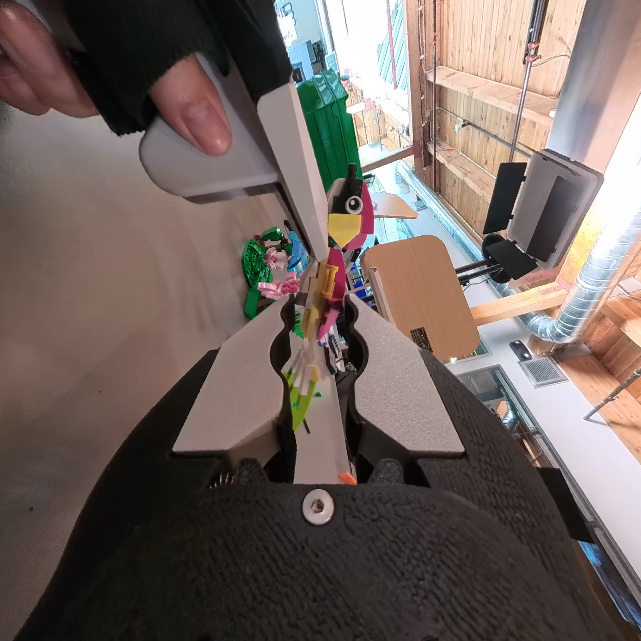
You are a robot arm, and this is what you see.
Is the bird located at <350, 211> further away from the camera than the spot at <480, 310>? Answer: No.
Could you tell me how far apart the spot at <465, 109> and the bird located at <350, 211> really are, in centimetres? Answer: 620.5 centimetres.
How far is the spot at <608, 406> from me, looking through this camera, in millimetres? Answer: 3142 millimetres.
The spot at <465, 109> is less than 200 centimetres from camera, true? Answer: No.
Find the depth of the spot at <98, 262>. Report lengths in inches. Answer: 5.0 inches.
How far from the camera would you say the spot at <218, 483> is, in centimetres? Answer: 6.1 centimetres.
